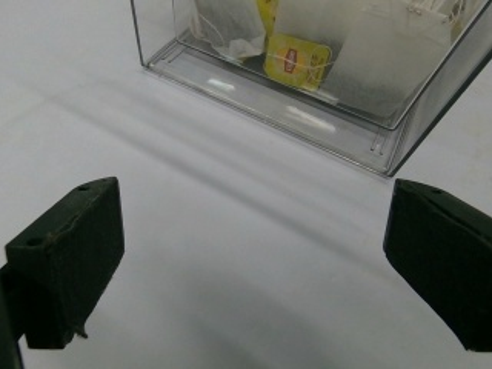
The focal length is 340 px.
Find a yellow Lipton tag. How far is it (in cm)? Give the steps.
Location: (299, 57)
Edge pixels: (267, 54), (323, 69)
Apparent span = √((323 - 267)² + (69 - 54)²) = 58 px
Physical span ≈ 3.1 cm
Distance from the camera = focal length × physical span / apparent span = 340 × 3.1 / 58 = 18.2 cm
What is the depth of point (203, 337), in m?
0.125
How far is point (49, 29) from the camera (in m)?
0.223
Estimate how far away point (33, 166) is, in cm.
16.2
